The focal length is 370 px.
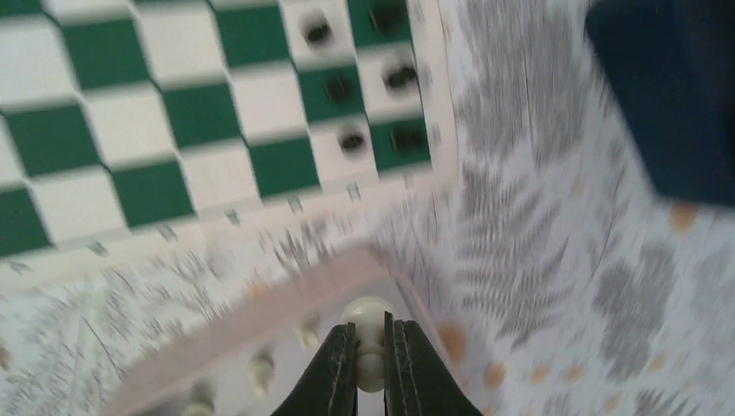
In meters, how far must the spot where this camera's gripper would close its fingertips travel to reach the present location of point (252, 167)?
0.154

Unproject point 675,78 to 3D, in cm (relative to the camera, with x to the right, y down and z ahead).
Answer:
(18.4, -8.0, 22.1)

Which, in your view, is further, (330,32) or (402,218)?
(402,218)

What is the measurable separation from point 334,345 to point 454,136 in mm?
198

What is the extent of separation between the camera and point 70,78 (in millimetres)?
188

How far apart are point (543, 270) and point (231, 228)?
23.1 cm

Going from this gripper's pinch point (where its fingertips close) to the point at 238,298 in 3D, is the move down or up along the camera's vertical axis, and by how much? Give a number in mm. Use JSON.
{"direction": "down", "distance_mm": 21}

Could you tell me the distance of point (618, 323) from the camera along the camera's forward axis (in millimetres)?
320

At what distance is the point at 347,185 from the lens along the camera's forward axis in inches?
9.27

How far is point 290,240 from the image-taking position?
0.233m

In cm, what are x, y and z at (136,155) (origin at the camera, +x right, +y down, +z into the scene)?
(-12.7, -3.1, 20.2)

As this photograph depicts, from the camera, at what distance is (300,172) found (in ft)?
0.743

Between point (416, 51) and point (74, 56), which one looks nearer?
point (74, 56)

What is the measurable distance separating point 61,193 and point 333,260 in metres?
0.154

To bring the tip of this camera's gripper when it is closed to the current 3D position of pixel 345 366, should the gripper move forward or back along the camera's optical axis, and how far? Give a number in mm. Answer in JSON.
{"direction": "back", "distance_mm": 24}

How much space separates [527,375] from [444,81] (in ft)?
0.799

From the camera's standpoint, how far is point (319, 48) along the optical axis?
216mm

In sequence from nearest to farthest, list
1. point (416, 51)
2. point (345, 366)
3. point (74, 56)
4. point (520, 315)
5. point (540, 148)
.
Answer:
1. point (345, 366)
2. point (74, 56)
3. point (416, 51)
4. point (540, 148)
5. point (520, 315)

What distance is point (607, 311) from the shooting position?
0.314 meters

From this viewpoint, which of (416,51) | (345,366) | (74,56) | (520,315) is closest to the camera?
(345,366)

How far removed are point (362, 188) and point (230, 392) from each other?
0.156m

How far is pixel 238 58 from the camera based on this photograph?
0.676 feet

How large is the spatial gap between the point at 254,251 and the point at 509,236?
0.180 metres

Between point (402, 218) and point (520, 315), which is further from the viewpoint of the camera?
point (520, 315)

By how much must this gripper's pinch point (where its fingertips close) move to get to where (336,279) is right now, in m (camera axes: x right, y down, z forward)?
(-0.023, 0.011, 0.148)

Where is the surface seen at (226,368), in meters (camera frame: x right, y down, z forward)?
(-0.090, 0.099, 0.234)

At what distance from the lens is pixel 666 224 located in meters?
0.312
